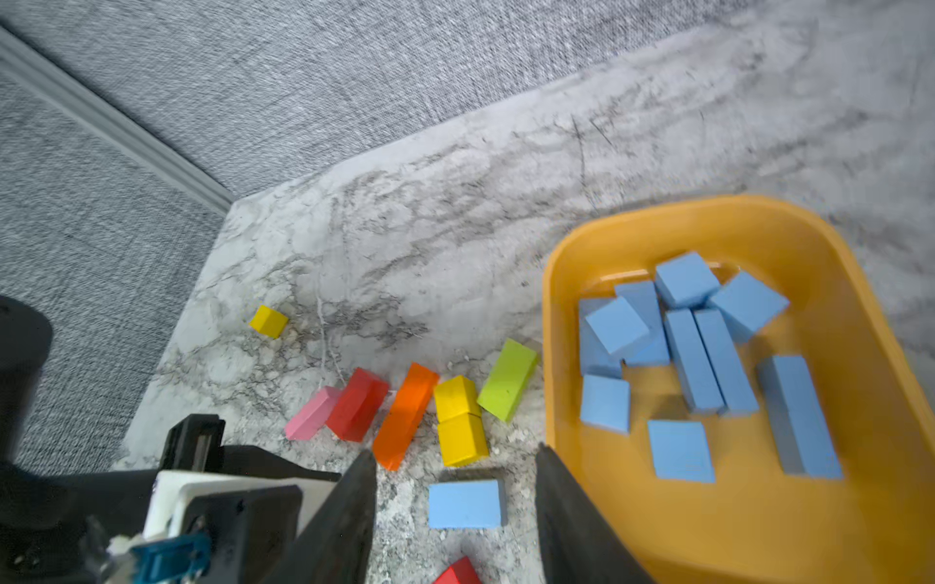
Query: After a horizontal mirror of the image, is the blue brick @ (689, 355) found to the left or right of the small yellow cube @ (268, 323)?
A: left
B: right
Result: A
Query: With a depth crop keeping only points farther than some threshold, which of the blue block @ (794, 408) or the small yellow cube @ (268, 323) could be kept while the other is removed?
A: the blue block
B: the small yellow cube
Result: B
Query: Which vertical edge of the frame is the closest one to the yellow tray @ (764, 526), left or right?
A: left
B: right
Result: B
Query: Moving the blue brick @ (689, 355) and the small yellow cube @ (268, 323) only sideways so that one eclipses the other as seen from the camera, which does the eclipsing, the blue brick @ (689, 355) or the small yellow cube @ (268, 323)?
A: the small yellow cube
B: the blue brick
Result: B
